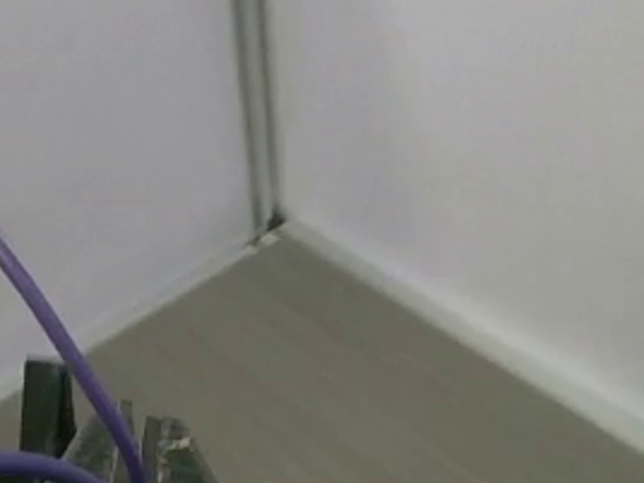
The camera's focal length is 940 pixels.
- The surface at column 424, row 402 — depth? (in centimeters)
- 80.2 cm
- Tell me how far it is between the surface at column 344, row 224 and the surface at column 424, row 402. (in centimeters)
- 24.0 cm
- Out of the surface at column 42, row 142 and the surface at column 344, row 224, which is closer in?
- the surface at column 42, row 142
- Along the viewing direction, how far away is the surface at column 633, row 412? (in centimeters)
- 78.7 cm
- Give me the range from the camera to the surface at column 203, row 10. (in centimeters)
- 88.4 cm
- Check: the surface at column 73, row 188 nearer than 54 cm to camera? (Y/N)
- N
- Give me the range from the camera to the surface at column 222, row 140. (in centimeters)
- 97.1 cm
